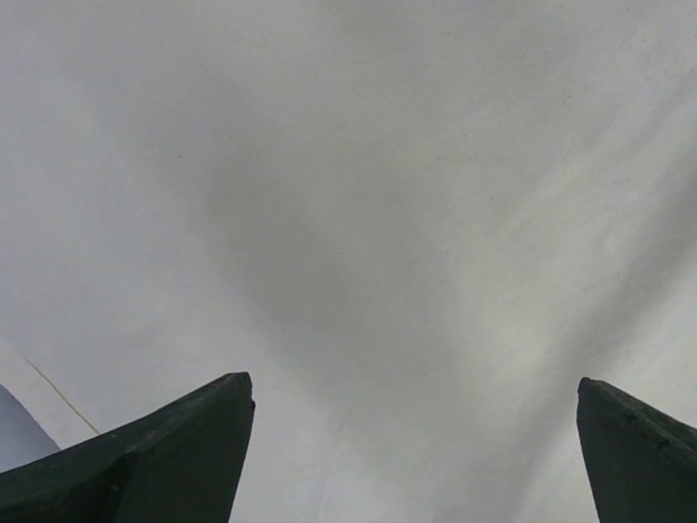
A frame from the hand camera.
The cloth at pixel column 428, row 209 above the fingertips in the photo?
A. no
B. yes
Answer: B
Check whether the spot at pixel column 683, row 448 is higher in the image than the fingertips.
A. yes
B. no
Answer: B
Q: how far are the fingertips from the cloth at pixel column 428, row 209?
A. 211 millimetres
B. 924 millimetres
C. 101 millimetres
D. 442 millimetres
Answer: C
